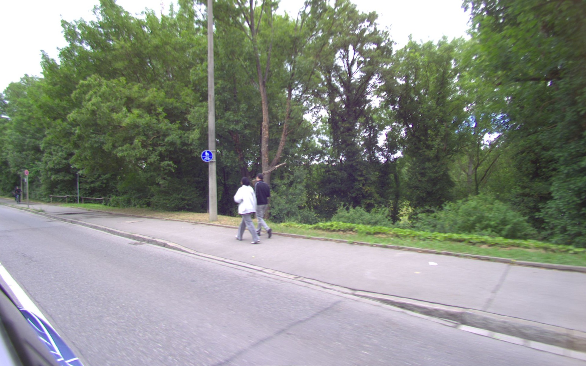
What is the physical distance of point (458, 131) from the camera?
2099 centimetres

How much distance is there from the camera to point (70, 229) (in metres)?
12.9

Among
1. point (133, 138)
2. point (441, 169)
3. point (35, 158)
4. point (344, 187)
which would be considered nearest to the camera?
point (133, 138)

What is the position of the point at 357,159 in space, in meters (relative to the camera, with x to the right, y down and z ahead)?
(4.55, -1.41, 20.05)

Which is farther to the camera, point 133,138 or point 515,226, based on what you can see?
point 133,138

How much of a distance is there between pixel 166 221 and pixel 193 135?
13.1ft

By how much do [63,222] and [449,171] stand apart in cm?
2241

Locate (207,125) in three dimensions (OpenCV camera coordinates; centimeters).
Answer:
(-374, -256, 1410)

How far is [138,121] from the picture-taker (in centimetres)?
1474

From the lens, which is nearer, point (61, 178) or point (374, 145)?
point (374, 145)

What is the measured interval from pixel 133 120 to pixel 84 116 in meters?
1.94

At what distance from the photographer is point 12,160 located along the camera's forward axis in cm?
3163

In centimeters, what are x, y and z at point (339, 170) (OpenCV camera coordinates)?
(377, -79, 2259)

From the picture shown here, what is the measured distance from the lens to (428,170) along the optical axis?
2148cm

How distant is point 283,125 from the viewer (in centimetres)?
1688

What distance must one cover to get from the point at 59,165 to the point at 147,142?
21183mm

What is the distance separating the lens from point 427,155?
20.1 m

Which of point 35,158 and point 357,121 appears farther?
point 35,158

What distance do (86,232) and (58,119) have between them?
759 centimetres

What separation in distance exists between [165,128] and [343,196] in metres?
13.9

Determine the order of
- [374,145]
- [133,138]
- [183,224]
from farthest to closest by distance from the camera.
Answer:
1. [374,145]
2. [133,138]
3. [183,224]

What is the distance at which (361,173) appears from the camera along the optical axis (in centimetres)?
2024

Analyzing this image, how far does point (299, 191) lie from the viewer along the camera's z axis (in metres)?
13.3
